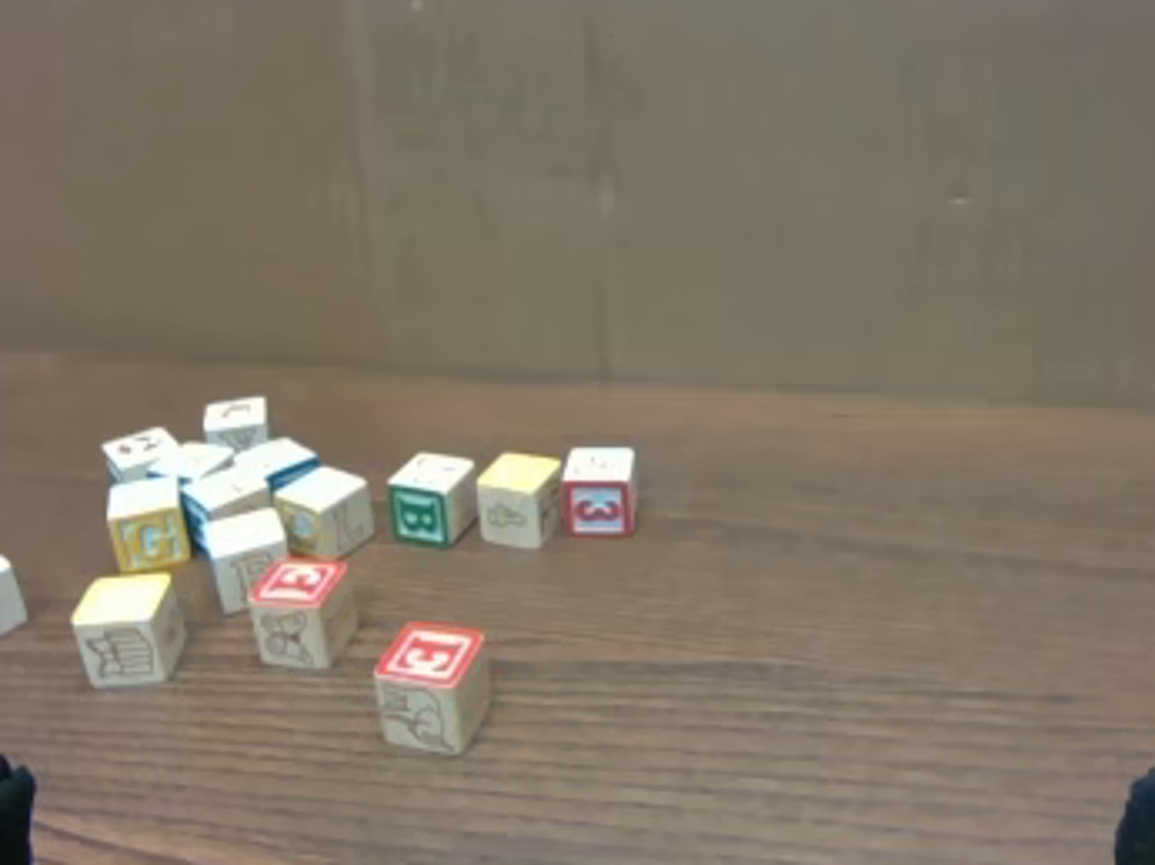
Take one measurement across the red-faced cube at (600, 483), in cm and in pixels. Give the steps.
True size ≈ 3.9 cm
Edge pixels: (600, 449), (600, 536)
Size in pixels = 536 - 449 = 87 px
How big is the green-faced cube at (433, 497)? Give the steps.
True size ≈ 4.1 cm
Edge pixels: (433, 455), (433, 546)
Size in pixels = 546 - 455 = 91 px
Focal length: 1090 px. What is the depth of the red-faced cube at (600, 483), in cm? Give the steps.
Depth = focal length · true size / size in pixels = 1090 · 3.9 / 87 = 48.9 cm
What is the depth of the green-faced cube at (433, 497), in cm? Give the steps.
Depth = focal length · true size / size in pixels = 1090 · 4.1 / 91 = 49.1 cm
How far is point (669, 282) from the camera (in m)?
0.62
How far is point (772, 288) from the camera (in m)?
0.61
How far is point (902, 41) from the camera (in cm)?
53.7
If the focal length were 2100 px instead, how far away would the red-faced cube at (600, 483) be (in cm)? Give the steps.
Depth = focal length · true size / size in pixels = 2100 · 3.9 / 87 = 94.1 cm
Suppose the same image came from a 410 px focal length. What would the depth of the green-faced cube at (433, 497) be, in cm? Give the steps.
Depth = focal length · true size / size in pixels = 410 · 4.1 / 91 = 18.5 cm
